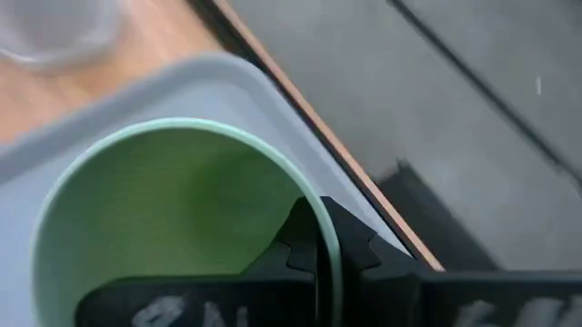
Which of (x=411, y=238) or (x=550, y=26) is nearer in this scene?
(x=411, y=238)

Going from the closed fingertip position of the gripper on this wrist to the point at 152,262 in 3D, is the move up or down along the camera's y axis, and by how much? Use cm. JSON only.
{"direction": "down", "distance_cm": 2.3}

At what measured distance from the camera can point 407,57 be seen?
3.315 ft

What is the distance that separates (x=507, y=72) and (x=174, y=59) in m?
1.177

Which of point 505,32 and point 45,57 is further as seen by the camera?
point 505,32

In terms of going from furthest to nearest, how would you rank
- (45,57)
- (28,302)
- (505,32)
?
(505,32) → (45,57) → (28,302)

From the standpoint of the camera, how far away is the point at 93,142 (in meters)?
0.279

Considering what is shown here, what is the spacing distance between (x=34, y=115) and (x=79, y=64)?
0.068 metres

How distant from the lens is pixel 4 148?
244mm

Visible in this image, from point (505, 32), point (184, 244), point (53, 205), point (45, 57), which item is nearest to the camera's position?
point (53, 205)

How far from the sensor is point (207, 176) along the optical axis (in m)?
0.133

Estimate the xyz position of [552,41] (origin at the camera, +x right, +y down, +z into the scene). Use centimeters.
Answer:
(100.2, -46.8, 110.9)

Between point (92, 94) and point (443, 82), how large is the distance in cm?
103.1

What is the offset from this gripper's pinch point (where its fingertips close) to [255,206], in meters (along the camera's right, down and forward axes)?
(-0.027, 0.003, 0.038)

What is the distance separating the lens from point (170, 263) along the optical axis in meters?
0.129

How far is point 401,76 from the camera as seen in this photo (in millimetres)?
980

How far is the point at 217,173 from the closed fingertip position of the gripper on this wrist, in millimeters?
53

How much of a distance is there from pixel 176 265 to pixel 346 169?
19.6 centimetres

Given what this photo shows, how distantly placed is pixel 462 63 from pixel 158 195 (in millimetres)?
1189

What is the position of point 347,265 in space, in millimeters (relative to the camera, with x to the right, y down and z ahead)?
(14, 24, 68)

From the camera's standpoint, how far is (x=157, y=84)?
28.8 centimetres

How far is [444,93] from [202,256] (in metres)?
1.052

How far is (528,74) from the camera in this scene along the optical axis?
1045mm

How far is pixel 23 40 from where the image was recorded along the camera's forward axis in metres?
0.274

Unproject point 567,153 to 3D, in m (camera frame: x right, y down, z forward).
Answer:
(0.926, -0.033, 0.966)

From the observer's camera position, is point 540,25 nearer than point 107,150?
No

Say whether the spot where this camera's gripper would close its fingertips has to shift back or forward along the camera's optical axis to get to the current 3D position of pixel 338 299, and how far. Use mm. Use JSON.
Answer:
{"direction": "back", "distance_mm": 36}
